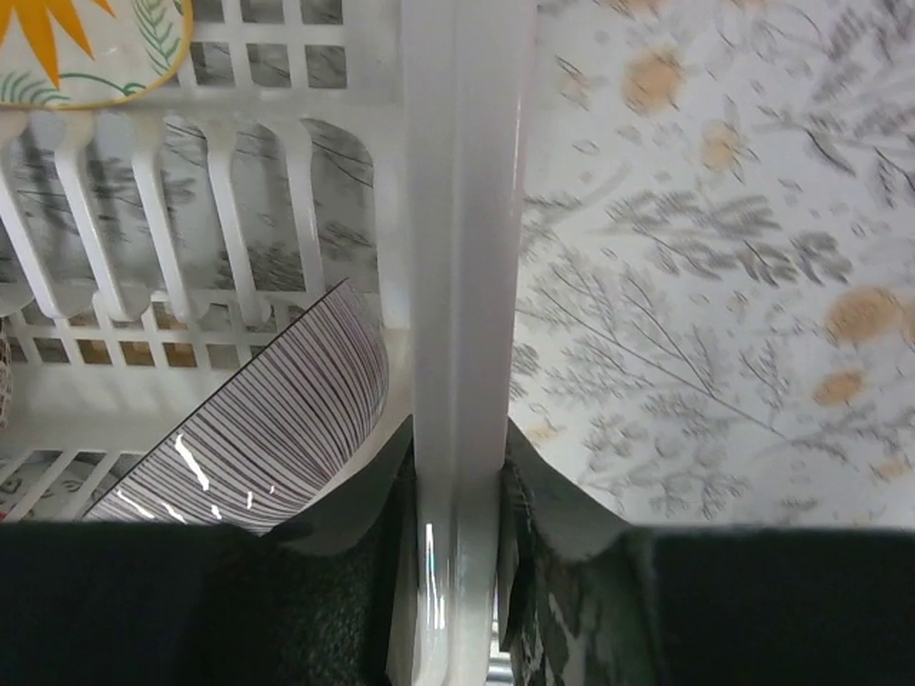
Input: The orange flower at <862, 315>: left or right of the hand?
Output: Going by the photo, right.
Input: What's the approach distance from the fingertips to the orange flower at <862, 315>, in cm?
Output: 9.2 cm along the approach axis.
